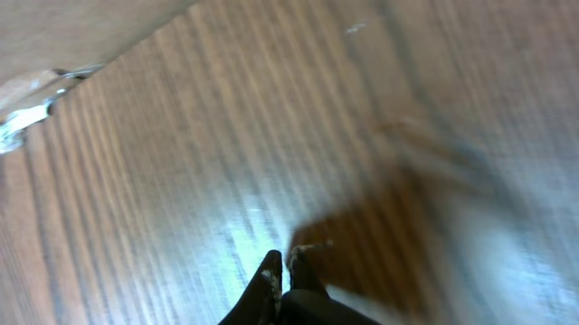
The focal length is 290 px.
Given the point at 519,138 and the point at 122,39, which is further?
the point at 122,39

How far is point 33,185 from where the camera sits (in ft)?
0.478

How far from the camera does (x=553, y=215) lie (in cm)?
7.6

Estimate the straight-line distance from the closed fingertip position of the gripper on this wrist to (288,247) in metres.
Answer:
0.008

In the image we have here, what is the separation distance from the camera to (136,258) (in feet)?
0.417

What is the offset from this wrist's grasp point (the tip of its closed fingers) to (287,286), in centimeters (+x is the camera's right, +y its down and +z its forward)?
(0.0, 1.0, 0.8)

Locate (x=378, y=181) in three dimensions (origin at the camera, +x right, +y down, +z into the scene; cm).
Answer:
(2.7, 0.6, 9.0)

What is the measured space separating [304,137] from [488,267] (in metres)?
0.066

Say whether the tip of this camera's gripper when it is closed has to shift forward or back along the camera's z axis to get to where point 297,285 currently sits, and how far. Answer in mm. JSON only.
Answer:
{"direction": "back", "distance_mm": 25}

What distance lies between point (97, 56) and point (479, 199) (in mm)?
145

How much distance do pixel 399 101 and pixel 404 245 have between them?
43 millimetres

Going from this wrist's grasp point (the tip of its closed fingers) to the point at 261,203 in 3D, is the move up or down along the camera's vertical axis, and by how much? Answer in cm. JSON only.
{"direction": "up", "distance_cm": 1.9}

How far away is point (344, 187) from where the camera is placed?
94 mm

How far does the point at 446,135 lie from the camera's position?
0.273 feet

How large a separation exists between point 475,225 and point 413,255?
0.063 feet

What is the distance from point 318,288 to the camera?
6.9cm

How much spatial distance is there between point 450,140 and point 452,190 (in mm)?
15

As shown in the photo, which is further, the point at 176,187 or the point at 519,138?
the point at 176,187

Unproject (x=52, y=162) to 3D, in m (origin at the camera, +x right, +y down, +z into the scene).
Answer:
(-0.115, 0.000, 0.140)

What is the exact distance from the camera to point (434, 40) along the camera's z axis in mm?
82

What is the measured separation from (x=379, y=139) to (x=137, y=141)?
95 millimetres

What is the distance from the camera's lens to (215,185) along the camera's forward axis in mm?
110

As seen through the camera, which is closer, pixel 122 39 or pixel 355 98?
pixel 355 98

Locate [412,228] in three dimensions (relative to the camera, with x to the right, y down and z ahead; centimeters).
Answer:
(3.7, 2.0, 8.8)

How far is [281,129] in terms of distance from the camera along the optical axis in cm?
9.9
